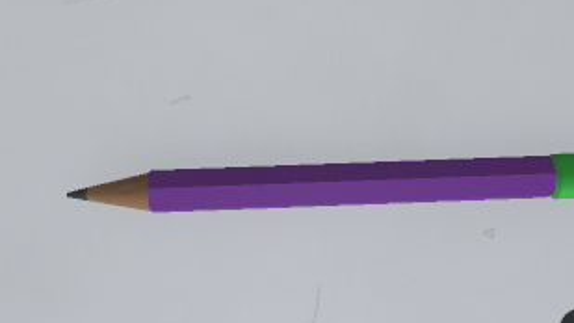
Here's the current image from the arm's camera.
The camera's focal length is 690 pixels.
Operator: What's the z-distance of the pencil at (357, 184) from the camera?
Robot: 0.123 meters
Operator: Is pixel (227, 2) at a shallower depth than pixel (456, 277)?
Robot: yep
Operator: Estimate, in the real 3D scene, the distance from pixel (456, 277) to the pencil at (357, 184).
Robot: 0.033 meters
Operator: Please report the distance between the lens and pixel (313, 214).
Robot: 0.134 meters
